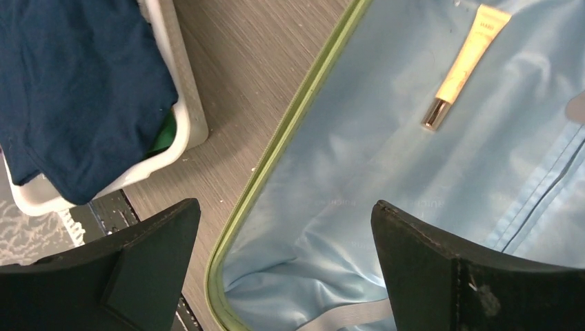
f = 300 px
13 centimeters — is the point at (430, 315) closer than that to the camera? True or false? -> true
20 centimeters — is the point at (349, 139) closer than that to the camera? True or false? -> false
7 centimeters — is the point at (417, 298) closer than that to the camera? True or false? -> false
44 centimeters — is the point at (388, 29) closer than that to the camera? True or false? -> true
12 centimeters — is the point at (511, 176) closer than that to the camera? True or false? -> false
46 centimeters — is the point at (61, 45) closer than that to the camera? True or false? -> true
